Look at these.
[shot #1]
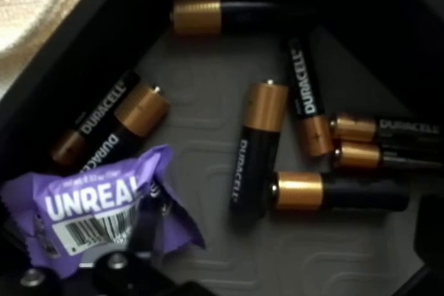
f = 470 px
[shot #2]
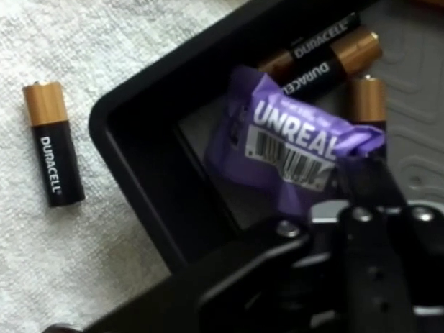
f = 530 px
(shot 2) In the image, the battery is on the left.
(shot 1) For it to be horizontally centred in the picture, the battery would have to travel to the left.
